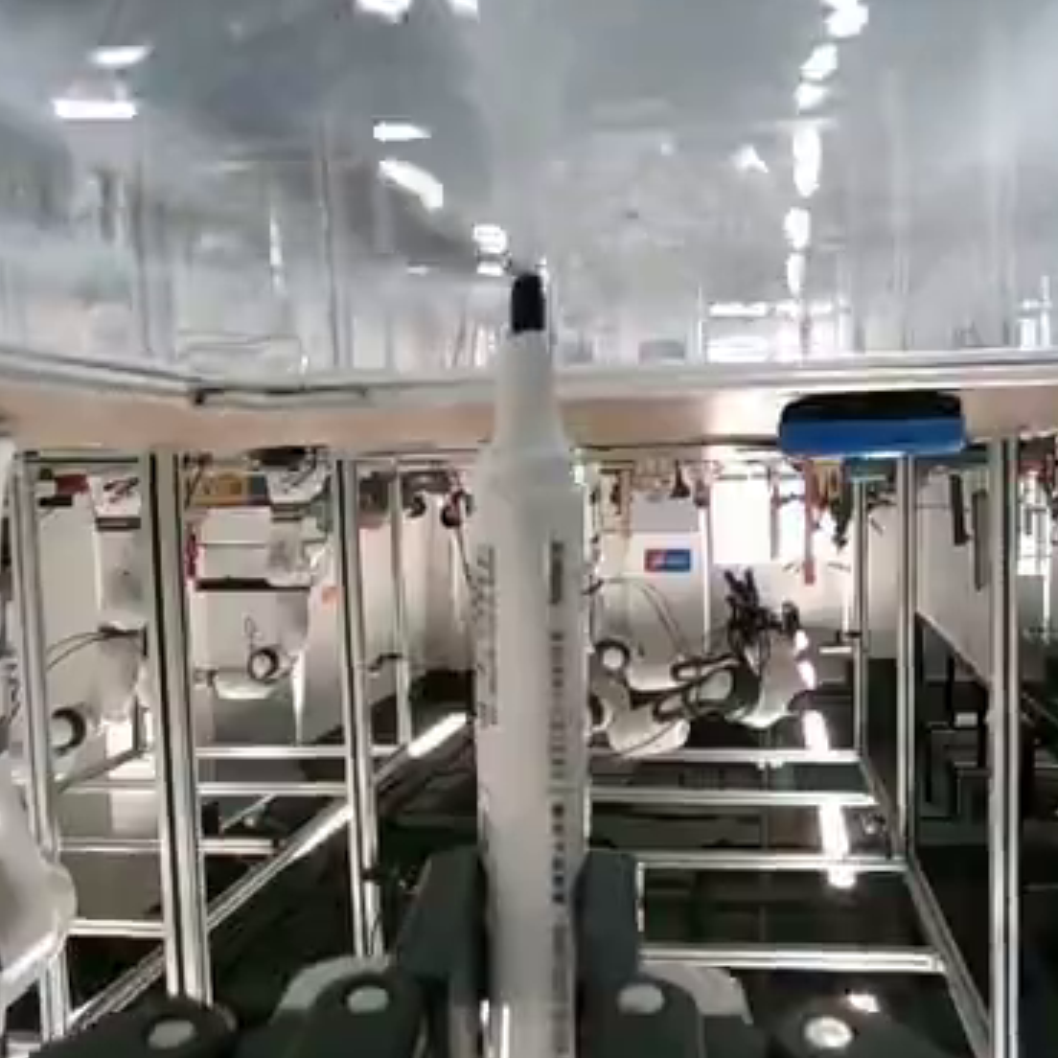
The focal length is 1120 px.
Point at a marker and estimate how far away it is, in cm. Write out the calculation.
Location: (530, 516)
Edge pixels: (478, 746), (585, 746)
Size in the image = 585 - 478 = 107 px
Actual size ≈ 1.4 cm
Distance from the camera = focal length · actual size / size in the image = 1120 · 1.4 / 107 = 14.7 cm
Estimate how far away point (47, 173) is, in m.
0.126
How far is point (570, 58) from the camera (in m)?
0.102
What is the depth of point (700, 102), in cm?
11.5
